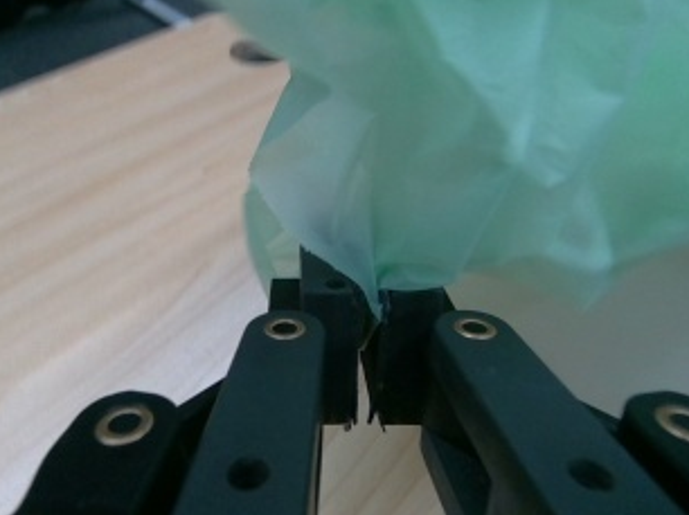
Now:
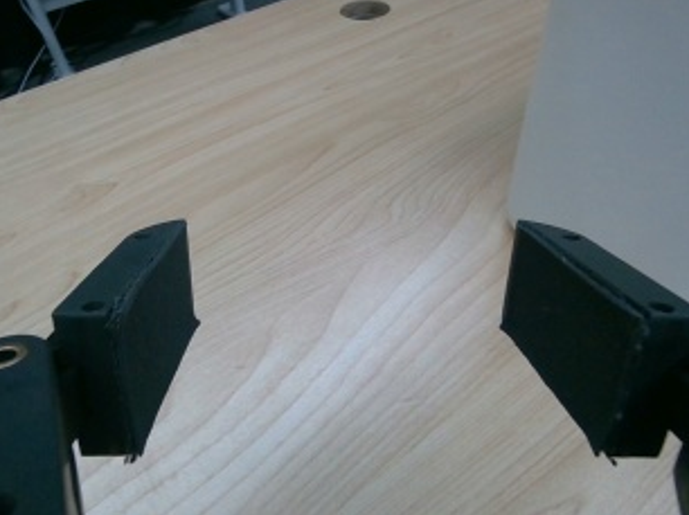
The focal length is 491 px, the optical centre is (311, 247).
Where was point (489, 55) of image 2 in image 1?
hidden
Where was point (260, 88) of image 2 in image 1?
[124, 169]
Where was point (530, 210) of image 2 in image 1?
hidden
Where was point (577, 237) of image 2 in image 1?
on the gripper
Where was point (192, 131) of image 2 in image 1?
[29, 240]
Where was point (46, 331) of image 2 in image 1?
out of view
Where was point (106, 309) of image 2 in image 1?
on the gripper
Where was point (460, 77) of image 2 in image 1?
hidden
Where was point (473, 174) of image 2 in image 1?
hidden
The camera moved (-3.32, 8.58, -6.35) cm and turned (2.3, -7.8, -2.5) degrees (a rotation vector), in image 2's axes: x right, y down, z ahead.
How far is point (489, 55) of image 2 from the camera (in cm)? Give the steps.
Match in image 1: hidden, so can't triangulate
Estimated depth ≈ 40.1 cm
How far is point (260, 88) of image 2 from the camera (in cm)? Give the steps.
Match in image 1: (124, 169)
Lens distortion: small
Corrected for the turn = (124, 169) rotated by (-2.3, 7.8, 2.5) degrees = (201, 186)
Disparity in y = 186 − 88 = 98 px
Pixels from centre = 186 − 247 = -61 px
Depth = (focal length × move down − pixels from centre × move ahead) / disparity = (491 × 8.58 − (-61) × (-6.35)) / 98 = (4212.78 − 387.35) / 98 = 3825.43 / 98 = 39.0 cm
